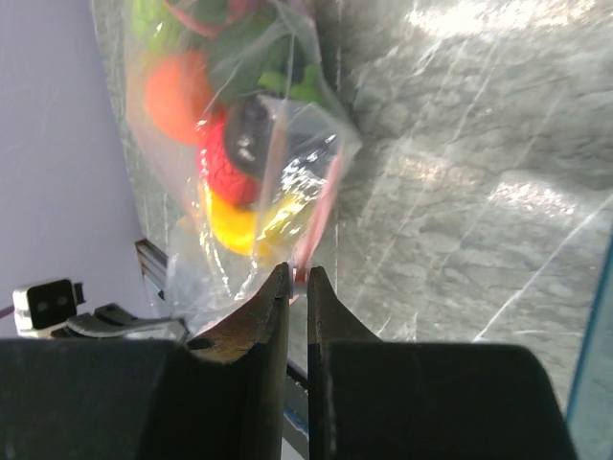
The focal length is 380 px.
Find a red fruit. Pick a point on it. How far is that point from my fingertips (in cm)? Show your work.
Where the fingertips would meet: at (300, 274), depth ≈ 14.9 cm
Red fruit: at (235, 187), depth ≈ 26.8 cm
Ahead = object depth - fingertip depth = 26.8 - 14.9 = 11.9 cm
Right of the fingertips ≈ -5.1 cm
Down from the fingertips ≈ -4.7 cm
Distance = sqrt(ahead^2 + right^2 + down^2) = sqrt(11.9^2 + (-5.1)^2 + (-4.7)^2) = 13.8 cm
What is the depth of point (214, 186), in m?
0.282
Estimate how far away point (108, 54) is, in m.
0.543
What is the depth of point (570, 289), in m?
0.181
